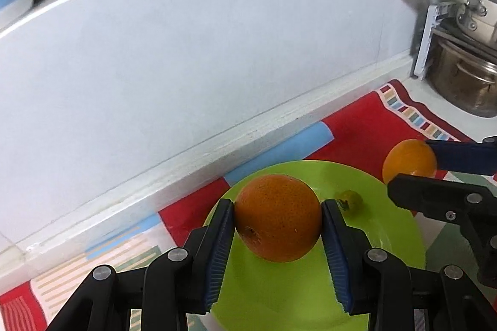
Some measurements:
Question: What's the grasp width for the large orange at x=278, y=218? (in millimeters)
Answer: about 36 mm

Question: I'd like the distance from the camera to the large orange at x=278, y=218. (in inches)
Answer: about 4 in

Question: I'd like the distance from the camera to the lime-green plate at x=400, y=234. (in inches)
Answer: about 9 in

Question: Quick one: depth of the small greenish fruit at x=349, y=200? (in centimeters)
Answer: about 25 cm

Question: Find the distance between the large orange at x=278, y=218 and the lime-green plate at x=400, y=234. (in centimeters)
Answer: about 20 cm

